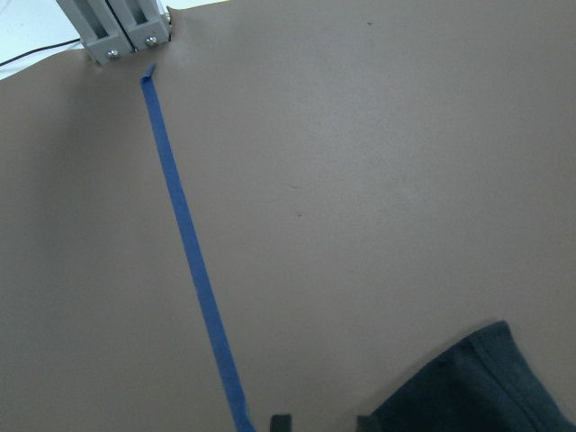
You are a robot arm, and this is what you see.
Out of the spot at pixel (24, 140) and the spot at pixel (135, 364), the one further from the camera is the spot at pixel (24, 140).
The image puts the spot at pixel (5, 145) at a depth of 32.6cm.
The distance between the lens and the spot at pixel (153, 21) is 32.6cm.
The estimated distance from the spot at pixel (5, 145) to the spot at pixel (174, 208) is 15.6cm.
